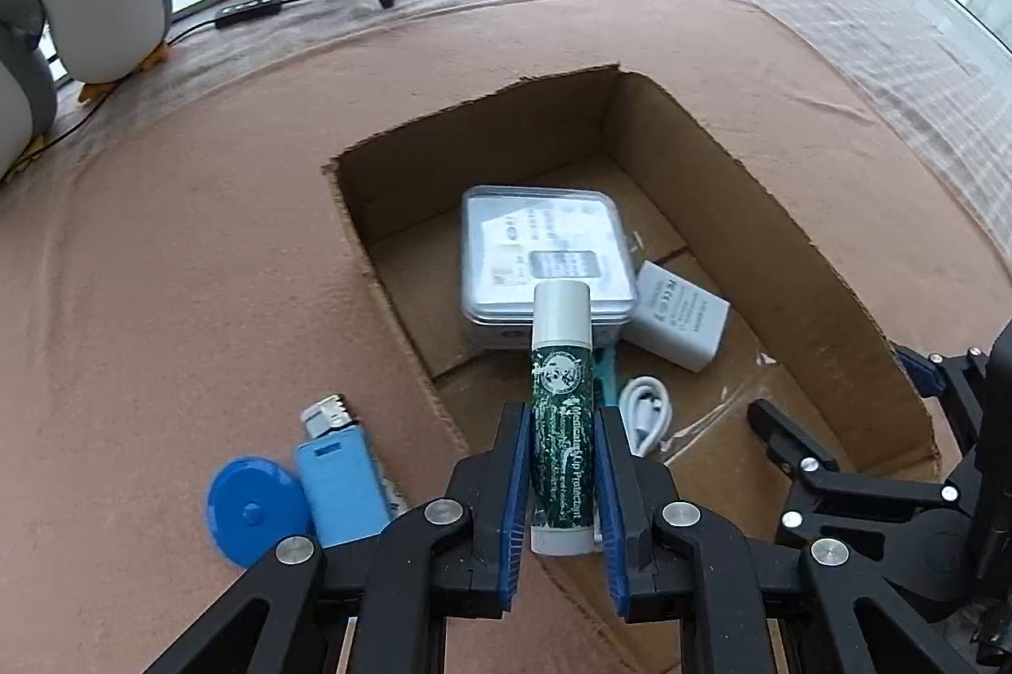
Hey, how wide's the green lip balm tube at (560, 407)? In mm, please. Roughly 14 millimeters.
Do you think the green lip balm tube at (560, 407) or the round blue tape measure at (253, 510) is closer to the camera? The green lip balm tube is nearer the lens.
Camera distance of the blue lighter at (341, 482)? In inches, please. I'd say 6.7 inches.
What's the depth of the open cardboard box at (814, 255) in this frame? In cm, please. 20.6 centimeters.
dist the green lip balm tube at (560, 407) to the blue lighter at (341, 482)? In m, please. About 0.114 meters, straight-line.
